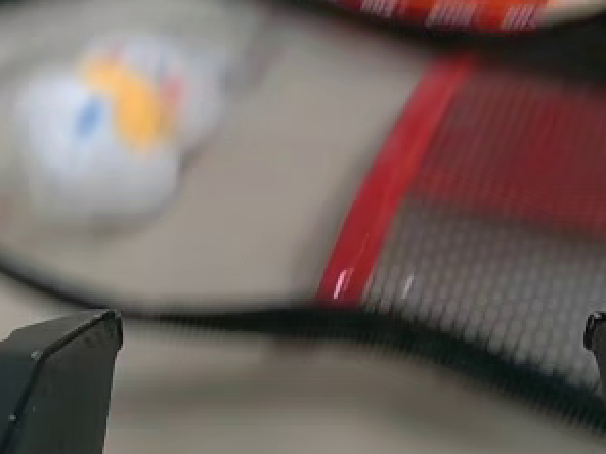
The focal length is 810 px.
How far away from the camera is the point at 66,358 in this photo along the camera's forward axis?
82mm

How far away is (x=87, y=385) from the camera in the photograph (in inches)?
3.49

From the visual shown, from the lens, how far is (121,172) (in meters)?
0.235

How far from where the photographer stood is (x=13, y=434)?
66mm

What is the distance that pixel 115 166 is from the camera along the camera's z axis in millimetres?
234

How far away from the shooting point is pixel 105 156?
0.232 meters

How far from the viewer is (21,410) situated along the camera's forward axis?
69 mm

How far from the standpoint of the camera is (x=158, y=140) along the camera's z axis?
238 mm

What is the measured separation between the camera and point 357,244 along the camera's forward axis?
0.204m
